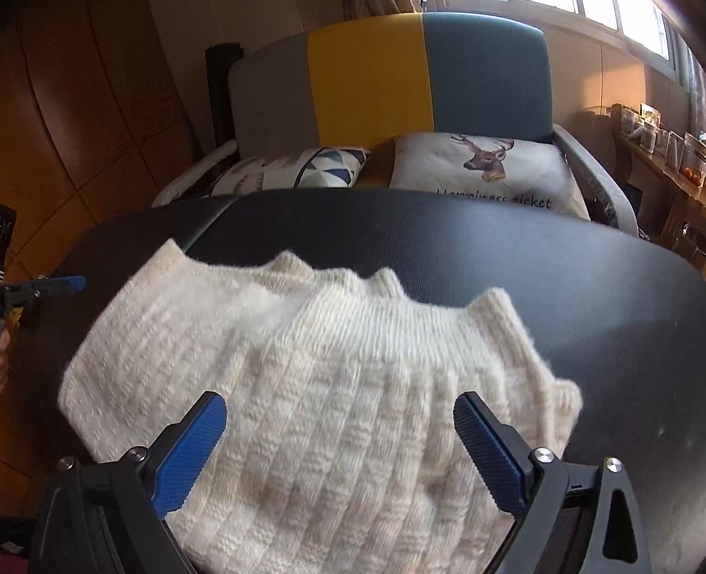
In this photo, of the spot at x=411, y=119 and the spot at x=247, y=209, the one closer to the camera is the spot at x=247, y=209.
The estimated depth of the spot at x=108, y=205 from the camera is 94.3 cm.
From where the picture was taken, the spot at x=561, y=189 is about 52.5 cm away.
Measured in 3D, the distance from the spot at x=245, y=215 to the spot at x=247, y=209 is 2.2 cm.
